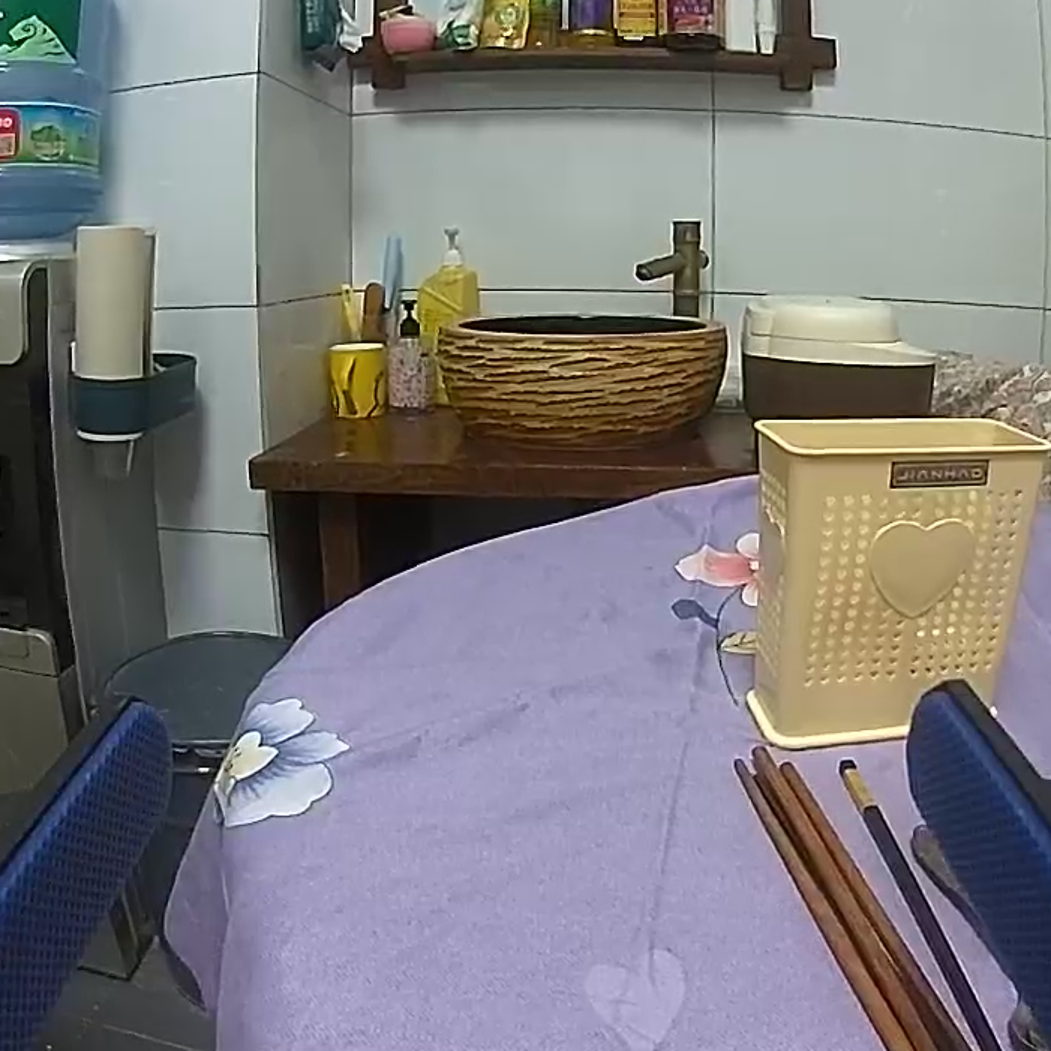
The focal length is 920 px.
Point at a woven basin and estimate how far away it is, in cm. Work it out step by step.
Position in the image: (565, 381)
Edges: (444, 376), (720, 383)
Size in pixels = √((720 − 444)² + (383 − 376)²) = 276 px
Actual size ≈ 34.5 cm
Depth = focal length × actual size ÷ size in pixels = 920 × 34.5 ÷ 276 = 115.0 cm
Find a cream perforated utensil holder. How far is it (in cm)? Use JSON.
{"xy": [891, 524], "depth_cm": 40.5}
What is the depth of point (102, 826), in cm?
9.0
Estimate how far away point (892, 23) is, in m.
1.345
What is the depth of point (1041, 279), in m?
1.399
